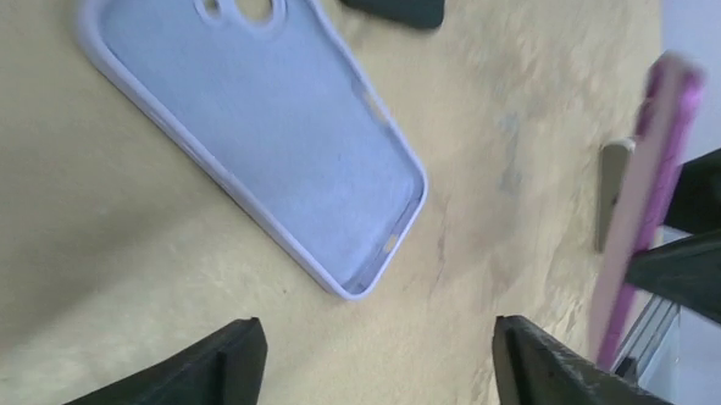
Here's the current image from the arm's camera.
<question>my fingertips and the lavender phone case at 254,90, less than 3 in apart? True or false?</question>
<answer>False</answer>
<question>Forward gap along the gripper's axis between gripper tips and the purple phone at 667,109?</question>
<answer>3.2 in</answer>
<question>Identify whether the purple phone is left or right of the gripper in the image.</question>
<answer>Right</answer>
